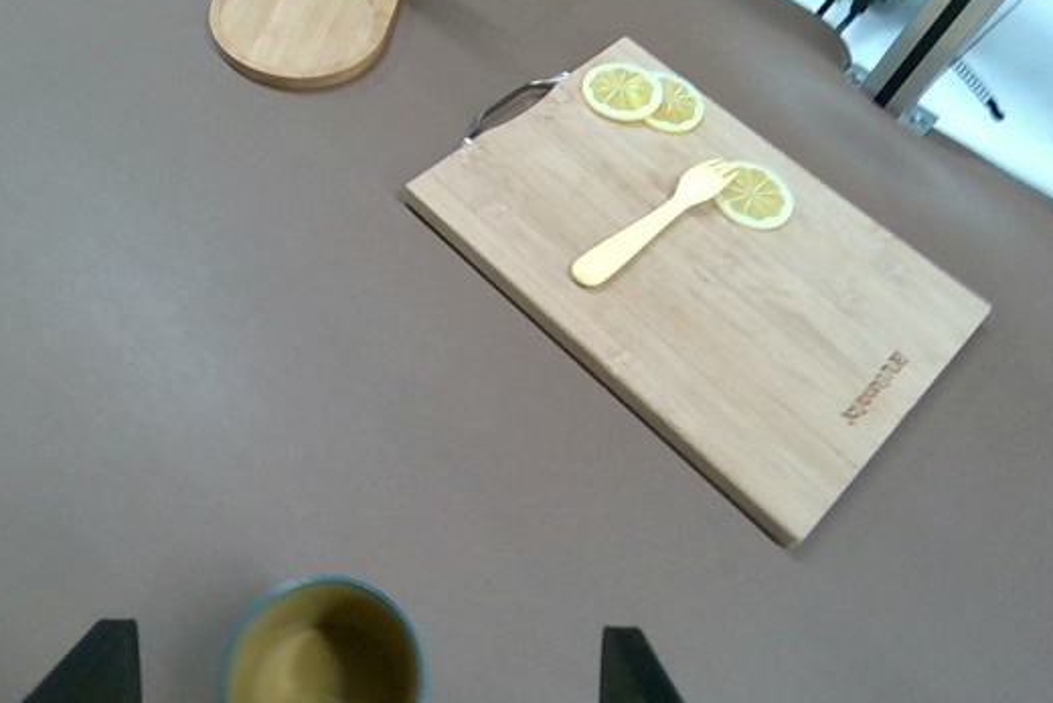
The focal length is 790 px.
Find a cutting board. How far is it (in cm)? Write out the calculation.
Pixel: (782, 347)
Edge pixels: (533, 106), (892, 431)
Size in the image = sqrt((892 - 533)^2 + (431 - 106)^2) = 484 px
True size ≈ 32.2 cm
Depth = focal length * true size / size in the image = 790 * 32.2 / 484 = 52.6 cm
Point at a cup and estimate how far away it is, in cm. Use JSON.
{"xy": [322, 677], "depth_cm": 39.6}
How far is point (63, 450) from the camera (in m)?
0.440
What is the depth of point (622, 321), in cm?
49.3
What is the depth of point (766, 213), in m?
0.540
